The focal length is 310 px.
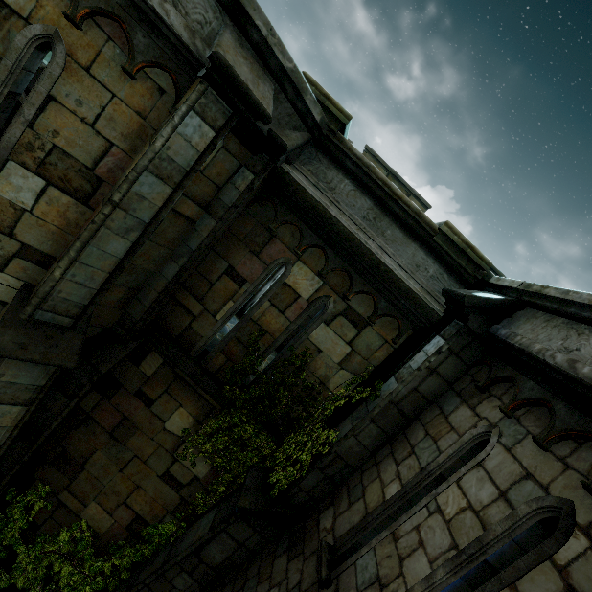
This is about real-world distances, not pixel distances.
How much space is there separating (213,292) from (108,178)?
232 cm

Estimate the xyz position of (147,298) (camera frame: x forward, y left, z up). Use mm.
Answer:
(5091, 2490, -33)

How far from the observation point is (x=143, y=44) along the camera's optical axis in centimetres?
322

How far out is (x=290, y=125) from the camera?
433 centimetres

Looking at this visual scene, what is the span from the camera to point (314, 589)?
3625 mm

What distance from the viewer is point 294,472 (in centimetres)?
474

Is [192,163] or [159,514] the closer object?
[192,163]

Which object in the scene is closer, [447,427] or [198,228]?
[447,427]

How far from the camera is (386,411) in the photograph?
14.5 feet

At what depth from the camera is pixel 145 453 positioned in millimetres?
5826

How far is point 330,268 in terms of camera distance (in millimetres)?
5100

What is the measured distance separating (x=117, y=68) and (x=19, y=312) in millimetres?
3275

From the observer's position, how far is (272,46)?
345 centimetres

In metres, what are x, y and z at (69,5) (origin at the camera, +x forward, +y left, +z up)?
(2.96, 2.24, 2.87)

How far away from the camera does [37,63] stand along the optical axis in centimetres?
325

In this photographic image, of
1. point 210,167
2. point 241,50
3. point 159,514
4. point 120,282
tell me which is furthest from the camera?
point 159,514

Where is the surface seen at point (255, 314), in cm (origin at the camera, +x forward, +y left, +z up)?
(543, 72, -32)

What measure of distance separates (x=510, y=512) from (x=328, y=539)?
242cm

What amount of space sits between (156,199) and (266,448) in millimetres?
4489

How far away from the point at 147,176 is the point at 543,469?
5022 mm

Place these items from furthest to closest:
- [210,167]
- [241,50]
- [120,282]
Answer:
[120,282], [210,167], [241,50]

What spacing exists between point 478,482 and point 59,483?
719 centimetres
